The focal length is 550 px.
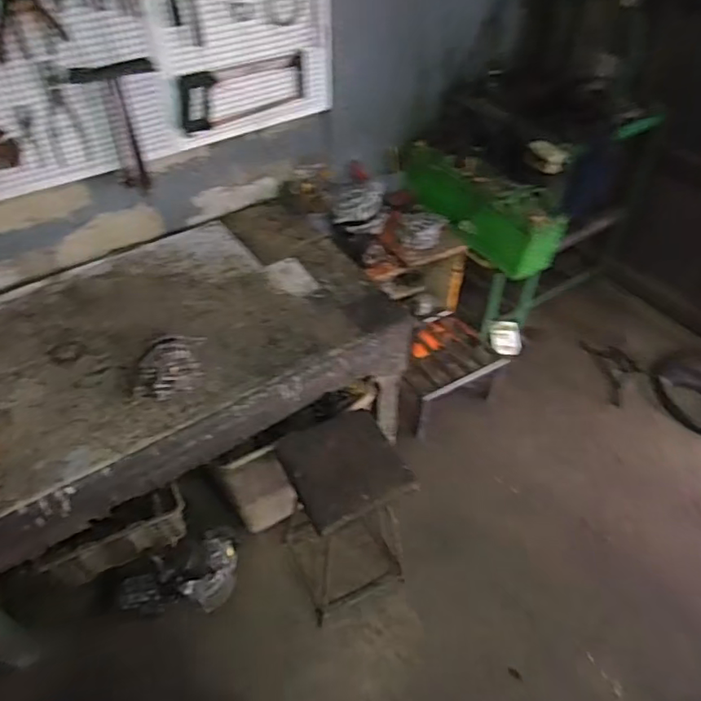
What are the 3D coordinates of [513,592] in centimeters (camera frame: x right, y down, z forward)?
(44.8, 66.3, 151.7)

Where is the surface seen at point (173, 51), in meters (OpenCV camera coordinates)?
(-0.453, -0.763, 1.413)

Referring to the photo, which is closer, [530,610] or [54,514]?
[54,514]

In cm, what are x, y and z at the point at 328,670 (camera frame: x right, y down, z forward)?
(-5.4, 79.3, 137.1)

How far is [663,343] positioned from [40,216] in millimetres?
2426

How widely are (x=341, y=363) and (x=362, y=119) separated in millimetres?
975

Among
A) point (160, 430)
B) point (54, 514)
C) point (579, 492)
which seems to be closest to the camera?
point (54, 514)

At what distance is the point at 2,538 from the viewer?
1.111 meters

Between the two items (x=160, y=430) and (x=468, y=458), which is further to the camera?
(x=468, y=458)

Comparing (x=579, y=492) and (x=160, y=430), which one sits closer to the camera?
(x=160, y=430)

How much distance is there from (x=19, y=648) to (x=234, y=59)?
64.80 inches

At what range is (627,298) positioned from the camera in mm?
2524

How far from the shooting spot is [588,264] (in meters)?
2.638

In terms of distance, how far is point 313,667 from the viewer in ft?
4.528

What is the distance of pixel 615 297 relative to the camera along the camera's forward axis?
2.562m

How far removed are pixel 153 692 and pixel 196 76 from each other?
1.646m

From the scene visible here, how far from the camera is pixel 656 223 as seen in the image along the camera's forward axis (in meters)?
2.317

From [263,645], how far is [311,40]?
5.569 ft

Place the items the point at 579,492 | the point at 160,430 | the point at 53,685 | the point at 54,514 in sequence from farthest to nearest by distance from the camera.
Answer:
the point at 579,492 > the point at 53,685 > the point at 160,430 > the point at 54,514

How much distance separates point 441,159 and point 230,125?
80.1 centimetres

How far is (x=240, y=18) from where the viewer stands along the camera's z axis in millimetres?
1457

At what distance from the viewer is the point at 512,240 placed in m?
1.859

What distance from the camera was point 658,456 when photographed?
6.454 ft
